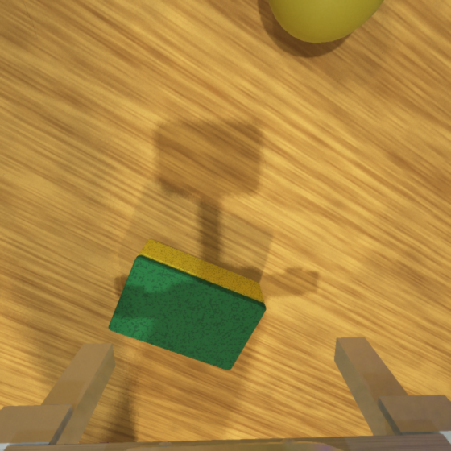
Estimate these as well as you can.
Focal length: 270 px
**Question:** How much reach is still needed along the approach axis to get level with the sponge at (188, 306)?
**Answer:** 7.9 centimeters

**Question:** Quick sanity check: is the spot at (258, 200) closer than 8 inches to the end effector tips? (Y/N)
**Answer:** Y

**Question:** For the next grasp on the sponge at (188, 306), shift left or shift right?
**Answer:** Left

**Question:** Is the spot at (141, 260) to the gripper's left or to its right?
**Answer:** Left

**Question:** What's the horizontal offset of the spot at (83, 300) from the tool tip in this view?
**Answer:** Left 13.0 centimeters

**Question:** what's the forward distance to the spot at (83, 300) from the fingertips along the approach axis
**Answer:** 11.8 centimeters

